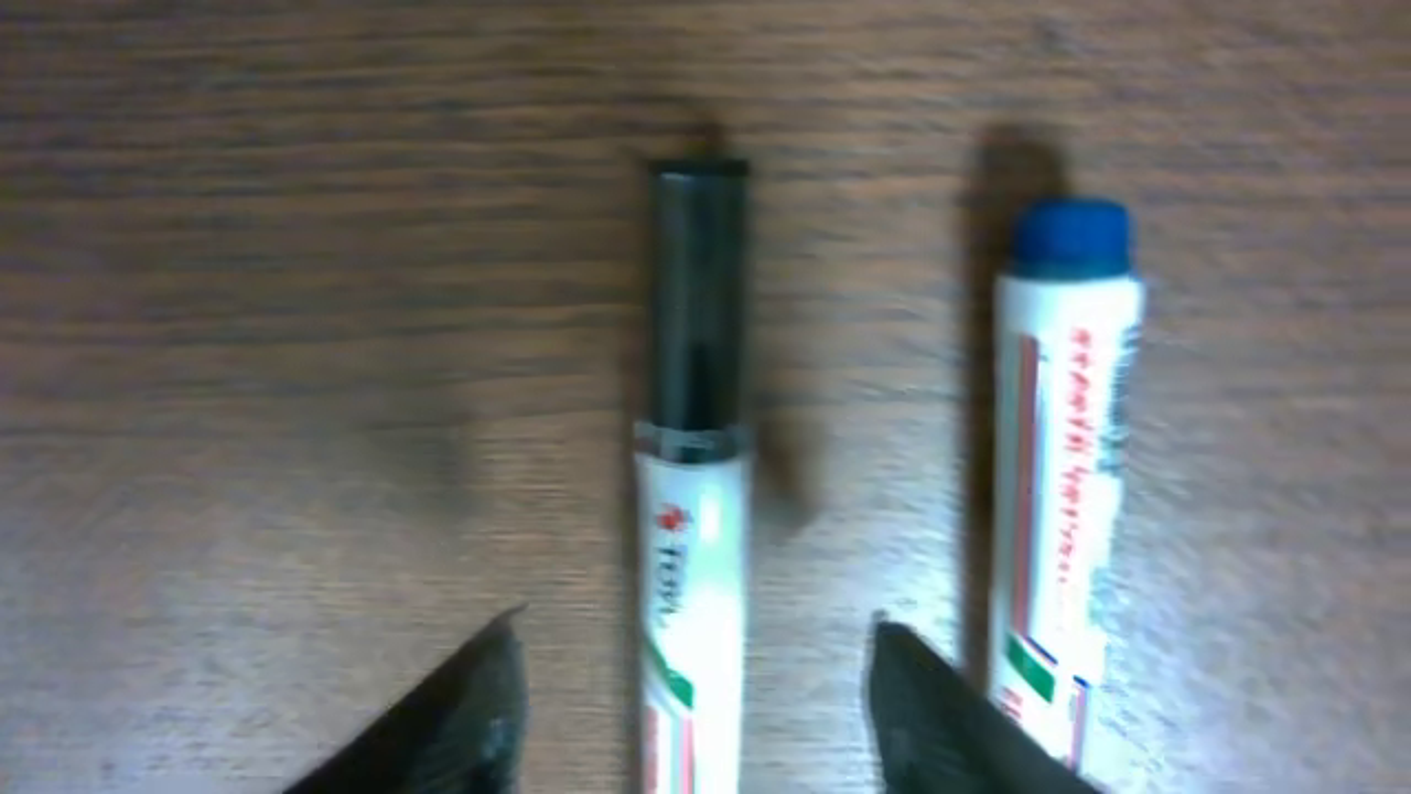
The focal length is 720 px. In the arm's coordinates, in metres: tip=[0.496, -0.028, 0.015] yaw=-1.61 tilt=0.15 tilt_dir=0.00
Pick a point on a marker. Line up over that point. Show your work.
Marker: at (1070, 287)
Going straight down, the gripper lands at: (698, 620)
Offset right in the picture ~ 0.046 m
Offset up in the picture ~ 0.048 m
Picture right, in the arm's axes = (cos(yaw), sin(yaw)) = (cos(-1.61), sin(-1.61)) = (-0.039, -0.999)
Picture up, in the arm's axes = (-sin(yaw), cos(yaw)) = (0.999, -0.039)
Move = offset right * picture right + offset up * picture up = 0.046 * (-0.039, -0.999) + 0.048 * (0.999, -0.039) = (0.046, -0.048) m
Goal = tip + move = (0.496, -0.028) + (0.046, -0.048) = (0.542, -0.076) m
Distance to move = sqrt(0.046**2 + (-0.048)**2) = 0.066 m
Already lined up (within 0.02 m)? 0.066 >= 0.02, so no
